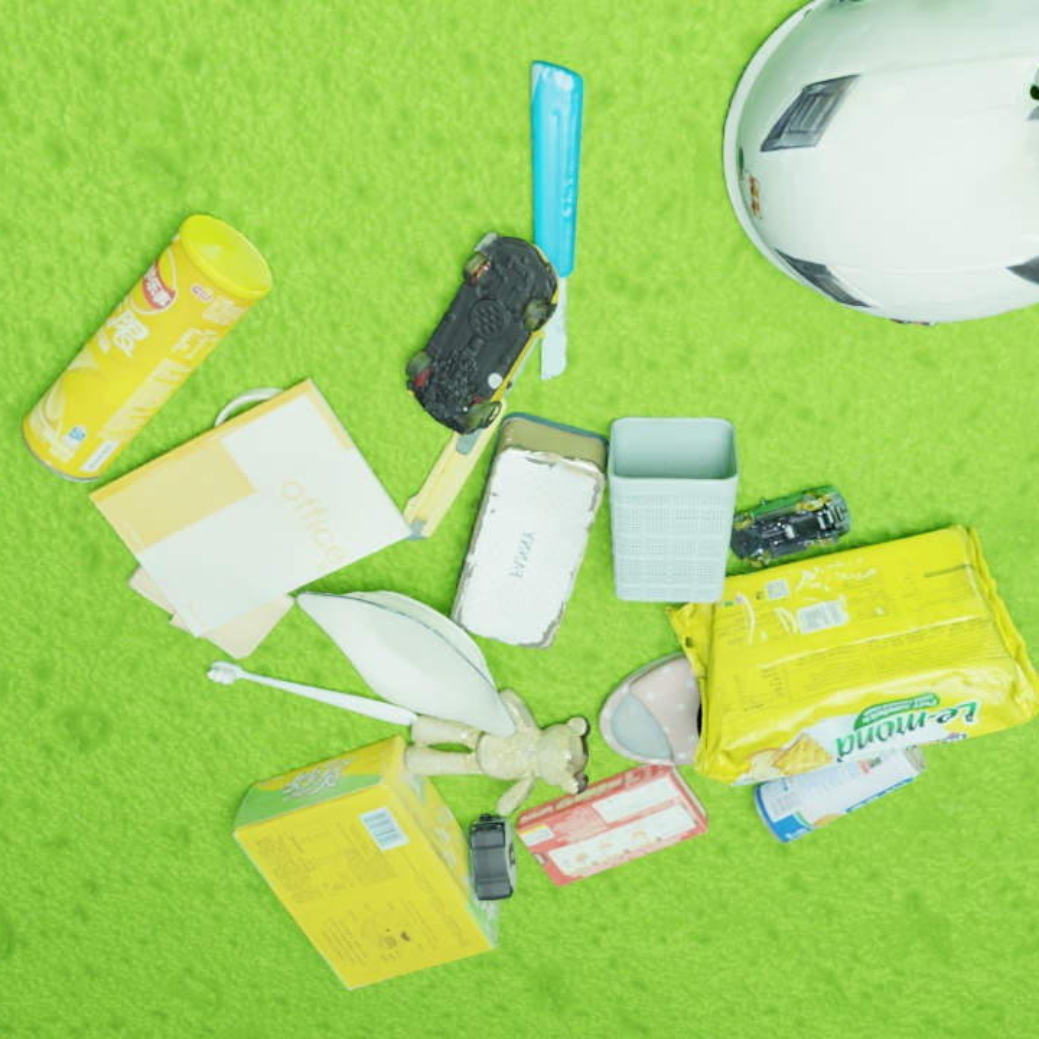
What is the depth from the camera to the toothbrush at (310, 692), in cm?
110.3
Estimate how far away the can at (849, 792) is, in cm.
108.8
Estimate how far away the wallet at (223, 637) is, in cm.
106.7
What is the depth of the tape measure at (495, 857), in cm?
115.3
